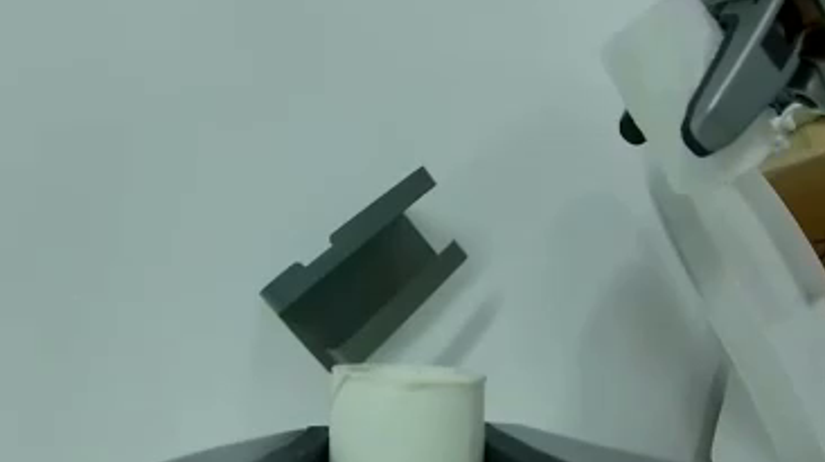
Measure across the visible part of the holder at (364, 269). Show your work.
Real size: about 8.9 cm
Edge pixels: (340, 229), (409, 315)
Size in pixels = sqrt((409 - 340)^2 + (315 - 229)^2) = 110 px
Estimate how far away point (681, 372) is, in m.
0.530
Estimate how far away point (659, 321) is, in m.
0.518
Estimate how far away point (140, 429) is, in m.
0.251
